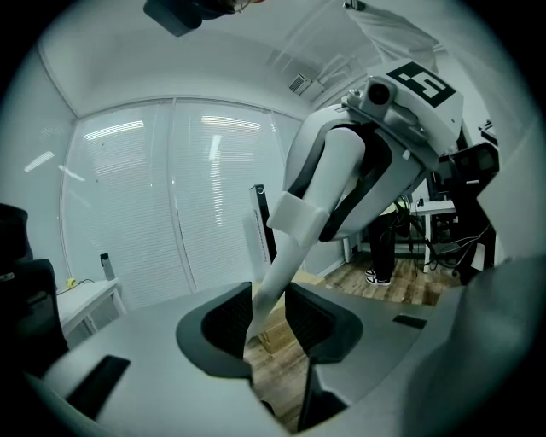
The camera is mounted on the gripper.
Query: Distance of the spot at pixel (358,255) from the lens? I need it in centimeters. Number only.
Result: 197.4
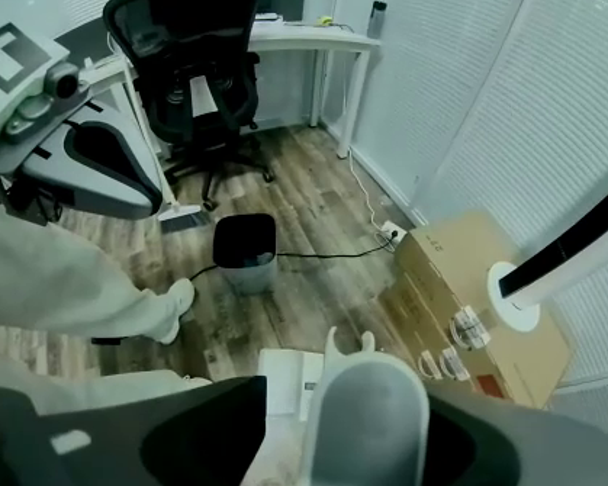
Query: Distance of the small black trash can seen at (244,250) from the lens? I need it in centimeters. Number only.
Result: 91.2
